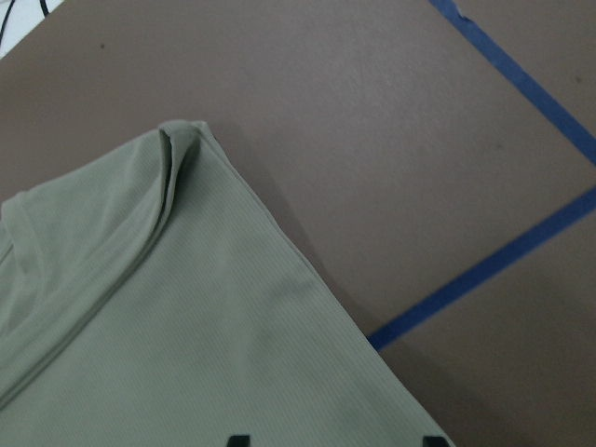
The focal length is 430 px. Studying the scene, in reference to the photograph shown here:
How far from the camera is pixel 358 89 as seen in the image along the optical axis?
0.281 metres

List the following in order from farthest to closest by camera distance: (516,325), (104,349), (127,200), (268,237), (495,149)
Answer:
(127,200), (104,349), (268,237), (495,149), (516,325)

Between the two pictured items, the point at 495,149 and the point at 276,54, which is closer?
the point at 495,149

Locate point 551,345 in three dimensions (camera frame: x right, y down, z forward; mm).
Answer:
(127, 62, 216)

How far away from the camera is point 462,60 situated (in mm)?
262

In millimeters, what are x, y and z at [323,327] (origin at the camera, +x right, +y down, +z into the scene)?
(14, 60, 244)

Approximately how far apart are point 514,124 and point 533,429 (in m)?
0.162

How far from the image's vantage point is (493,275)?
0.232m

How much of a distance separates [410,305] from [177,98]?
0.226m

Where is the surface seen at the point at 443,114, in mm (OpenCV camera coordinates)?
(87, -65, 259)

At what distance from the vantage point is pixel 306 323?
0.247 meters

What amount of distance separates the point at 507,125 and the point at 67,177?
1.057 ft

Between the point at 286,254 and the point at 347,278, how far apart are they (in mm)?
41

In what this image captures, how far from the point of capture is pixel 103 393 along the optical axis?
291 mm

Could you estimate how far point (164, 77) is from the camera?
13.22 inches

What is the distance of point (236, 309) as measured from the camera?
10.53 inches

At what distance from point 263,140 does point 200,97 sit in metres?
0.065

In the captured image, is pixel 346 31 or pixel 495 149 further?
pixel 346 31

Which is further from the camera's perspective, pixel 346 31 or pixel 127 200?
pixel 127 200

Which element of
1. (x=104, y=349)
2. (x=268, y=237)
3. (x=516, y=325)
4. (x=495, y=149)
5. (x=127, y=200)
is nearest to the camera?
(x=516, y=325)

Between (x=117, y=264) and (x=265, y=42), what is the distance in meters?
0.193

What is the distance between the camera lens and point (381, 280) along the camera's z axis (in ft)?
0.820

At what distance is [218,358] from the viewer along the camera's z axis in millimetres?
265
